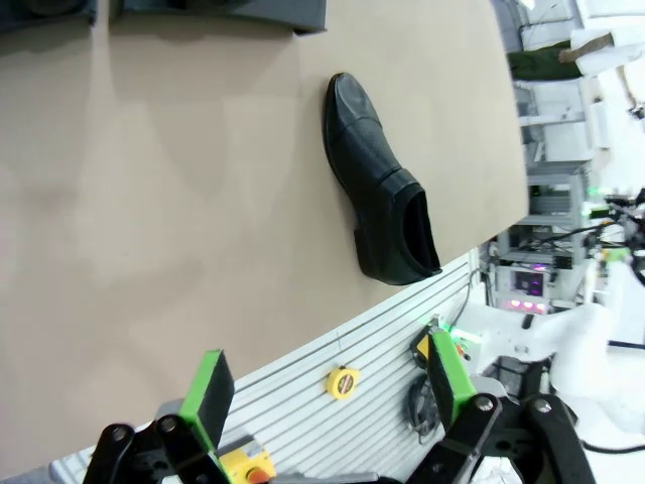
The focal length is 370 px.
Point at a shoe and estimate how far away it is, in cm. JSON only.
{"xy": [393, 234], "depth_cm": 41.2}
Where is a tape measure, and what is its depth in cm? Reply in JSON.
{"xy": [344, 378], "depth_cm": 65.7}
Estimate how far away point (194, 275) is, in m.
0.345
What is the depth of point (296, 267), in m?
0.425
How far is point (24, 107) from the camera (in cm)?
22.4
